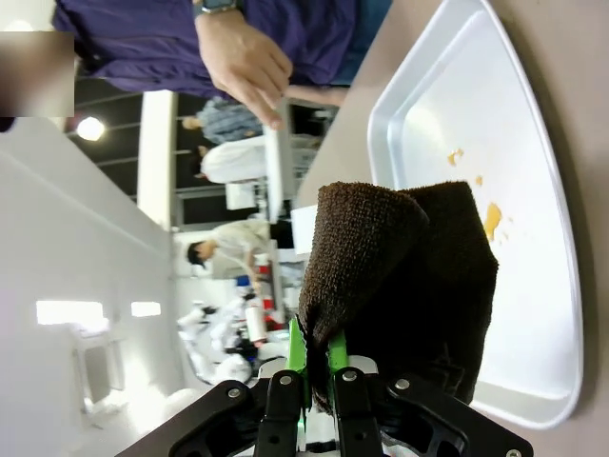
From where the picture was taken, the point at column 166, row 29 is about 51.9 centimetres away.
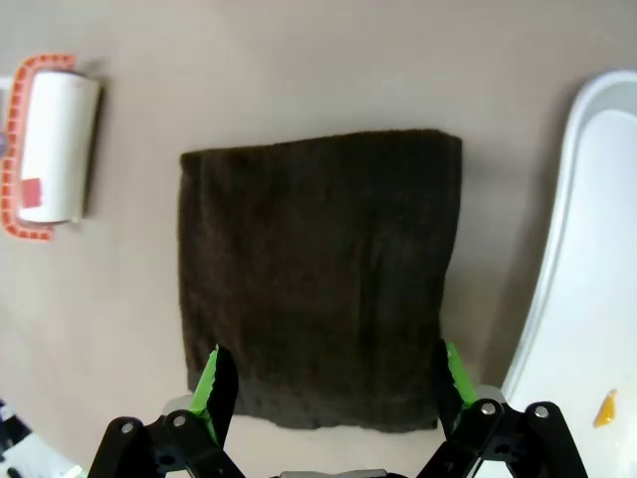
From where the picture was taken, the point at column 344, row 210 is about 18.3 centimetres away.
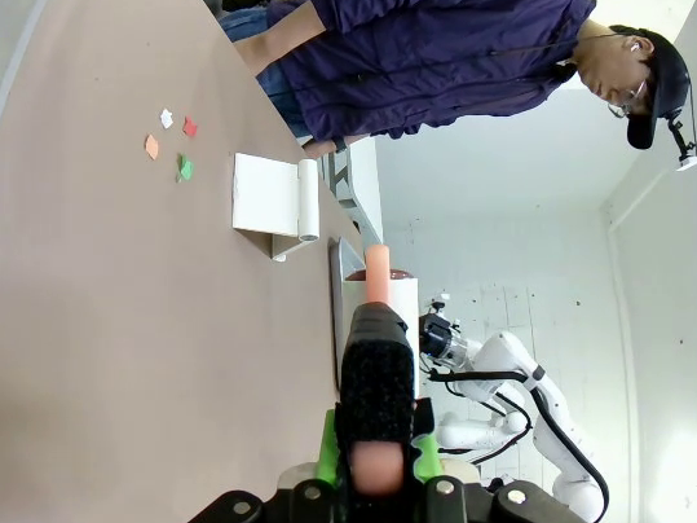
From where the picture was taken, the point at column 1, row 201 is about 22.6 centimetres away.
